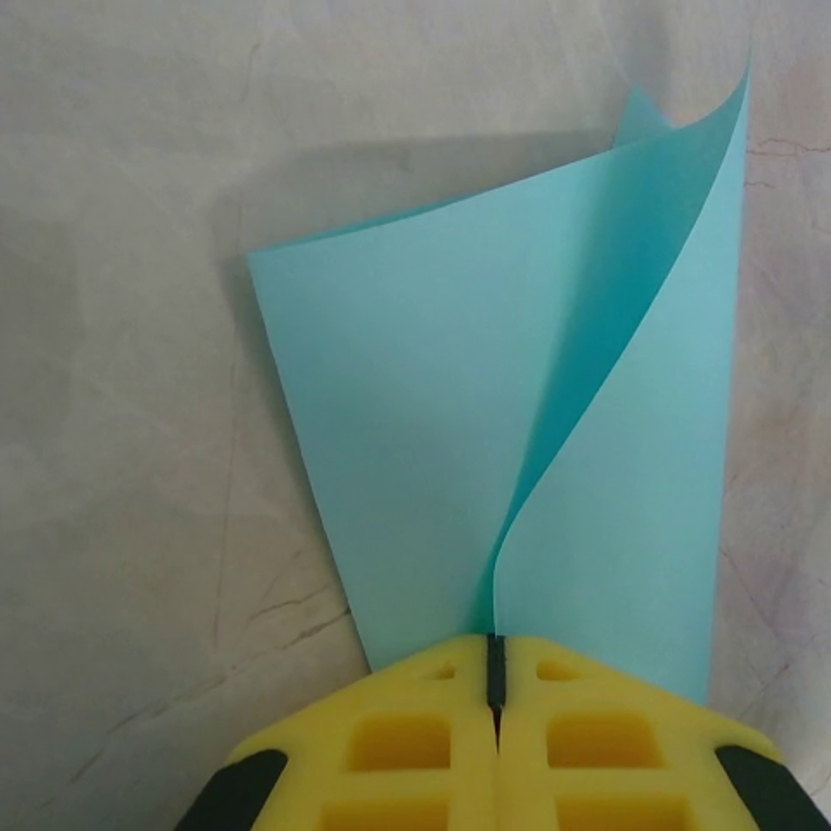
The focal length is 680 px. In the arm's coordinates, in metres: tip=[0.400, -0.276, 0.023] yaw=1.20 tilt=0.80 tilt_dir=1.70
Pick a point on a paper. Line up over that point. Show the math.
Paper: pixel (450, 416)
Going straight down, the gripper lands at: (478, 665)
Offset right in the image ~ -0.009 m
Offset up in the image ~ 0.036 m
Image right, in the arm's axes = (cos(yaw), sin(yaw)) = (cos(1.20), sin(1.20)) = (0.362, 0.932)
Image up, in the arm's axes = (-sin(yaw), cos(yaw)) = (-0.932, 0.362)
Move = offset right * image right + offset up * image up = -0.009 * (0.362, 0.932) + 0.036 * (-0.932, 0.362) = (-0.037, 0.005) m
Target = tip + move = (0.400, -0.276) + (-0.037, 0.005) = (0.363, -0.271) m
Distance to move = sqrt((-0.037)**2 + 0.005**2) = 0.037 m
Lined up already (within 0.02 m)? 0.037 >= 0.02, so no
